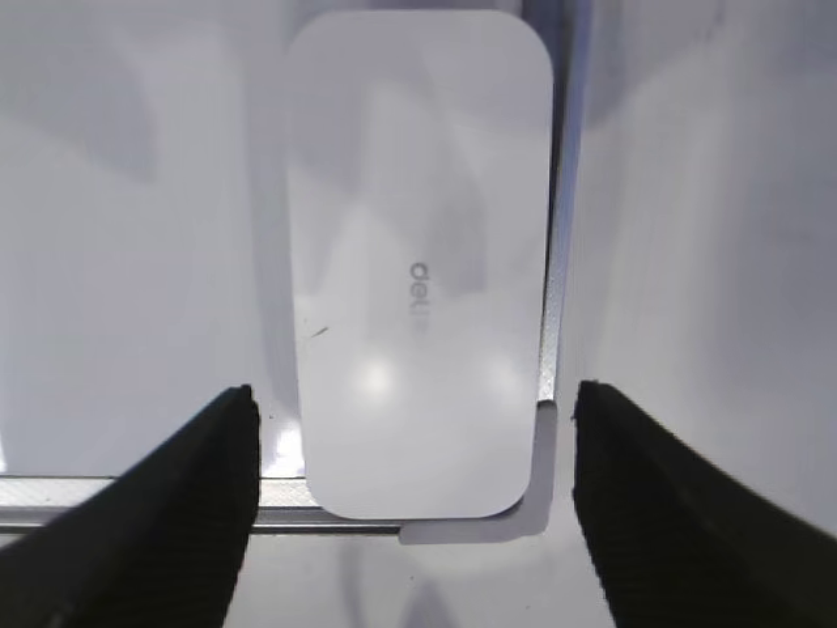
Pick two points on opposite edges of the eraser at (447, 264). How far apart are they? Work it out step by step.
Real span ≈ 6.0 cm
Opposite edges: (292, 264), (544, 264)
Apparent span = 544 - 292 = 252 px
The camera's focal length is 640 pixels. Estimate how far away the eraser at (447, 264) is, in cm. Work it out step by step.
Depth = focal length × real span / apparent span = 640 × 6.0 / 252 = 15.2 cm
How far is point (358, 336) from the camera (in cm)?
15.7
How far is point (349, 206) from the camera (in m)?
0.149
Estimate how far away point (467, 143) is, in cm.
14.7
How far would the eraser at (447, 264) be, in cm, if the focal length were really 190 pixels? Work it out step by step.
Depth = focal length × real span / apparent span = 190 × 6.0 / 252 = 4.5 cm
